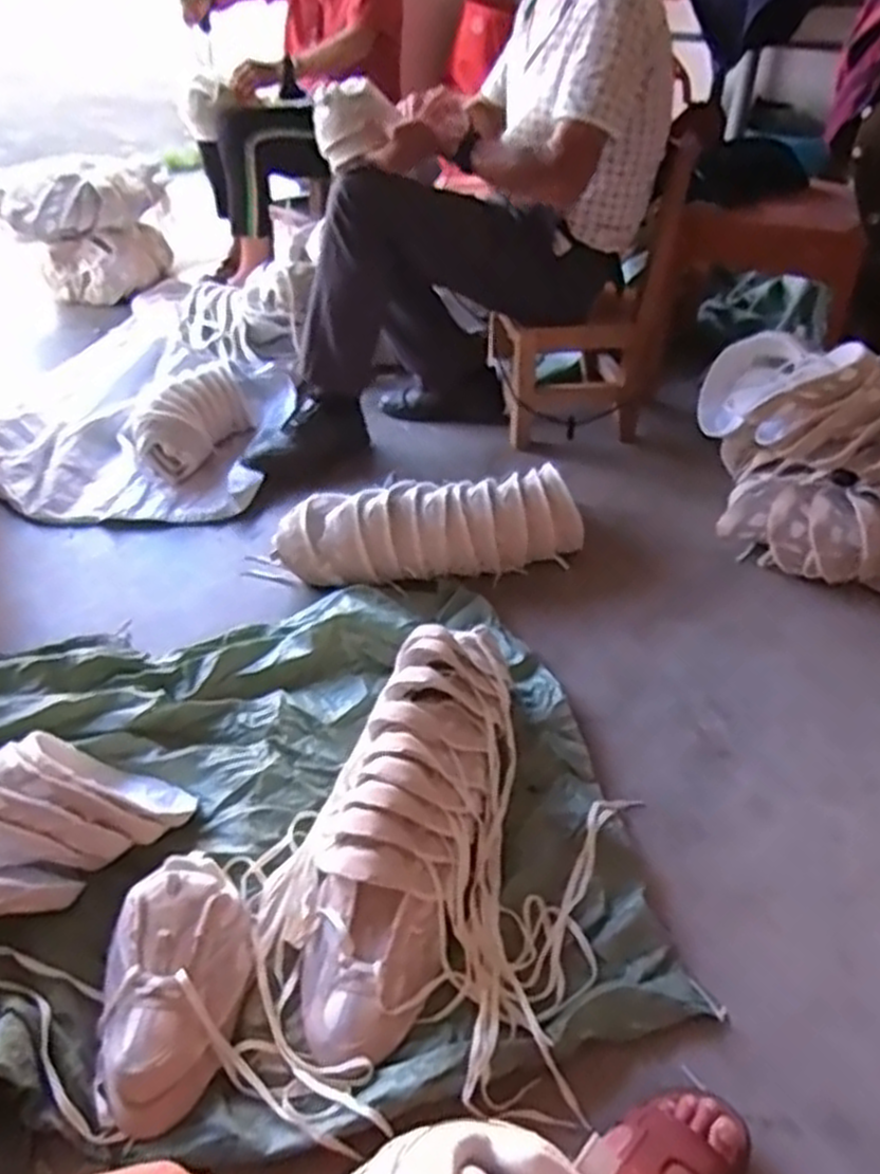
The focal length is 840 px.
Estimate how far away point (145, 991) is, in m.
0.824
